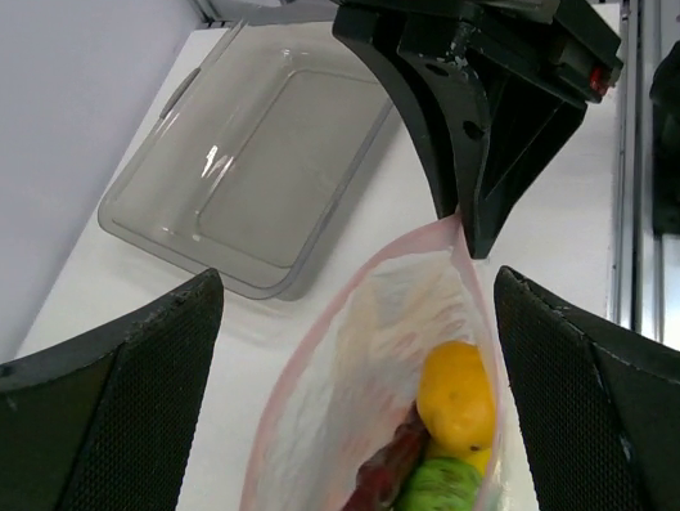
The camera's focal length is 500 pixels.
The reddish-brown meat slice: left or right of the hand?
Right, judging by the image.

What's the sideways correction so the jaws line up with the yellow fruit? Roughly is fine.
7 cm right or so.

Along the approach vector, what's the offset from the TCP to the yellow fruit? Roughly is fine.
Approximately 5 cm.

